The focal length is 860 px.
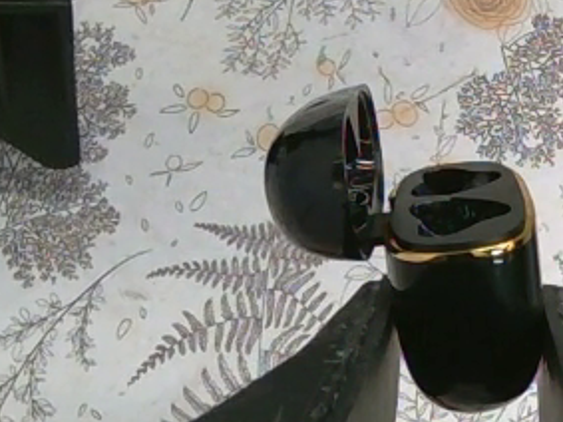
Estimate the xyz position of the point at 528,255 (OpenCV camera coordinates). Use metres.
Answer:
(0.035, 0.006, 0.119)

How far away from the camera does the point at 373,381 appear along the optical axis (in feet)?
0.361

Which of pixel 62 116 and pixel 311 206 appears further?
pixel 62 116

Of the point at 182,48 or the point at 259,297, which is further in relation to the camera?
the point at 182,48

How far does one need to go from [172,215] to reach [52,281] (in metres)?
0.052

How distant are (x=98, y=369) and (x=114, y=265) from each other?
42mm

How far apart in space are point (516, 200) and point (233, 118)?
274mm

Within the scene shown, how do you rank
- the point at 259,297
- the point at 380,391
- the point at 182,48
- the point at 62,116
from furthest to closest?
the point at 182,48
the point at 259,297
the point at 62,116
the point at 380,391

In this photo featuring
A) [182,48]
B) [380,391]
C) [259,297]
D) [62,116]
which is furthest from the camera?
[182,48]

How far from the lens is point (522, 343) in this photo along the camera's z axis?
0.395 feet

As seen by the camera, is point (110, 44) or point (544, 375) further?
point (110, 44)

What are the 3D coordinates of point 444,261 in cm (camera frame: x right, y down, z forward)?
(2.2, 0.7, 11.6)

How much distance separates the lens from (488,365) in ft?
0.396

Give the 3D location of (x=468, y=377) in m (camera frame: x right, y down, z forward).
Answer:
(0.027, 0.024, 0.122)

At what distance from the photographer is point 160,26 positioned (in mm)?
408

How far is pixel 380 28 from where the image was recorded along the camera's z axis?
402 mm

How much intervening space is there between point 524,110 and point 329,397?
31.6cm

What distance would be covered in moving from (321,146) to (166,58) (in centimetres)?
29.1

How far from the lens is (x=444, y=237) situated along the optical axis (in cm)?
11.9

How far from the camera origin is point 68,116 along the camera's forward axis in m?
0.340

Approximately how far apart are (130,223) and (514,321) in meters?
0.275

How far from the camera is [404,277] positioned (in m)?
0.119

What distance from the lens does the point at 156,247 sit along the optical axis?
0.374 m
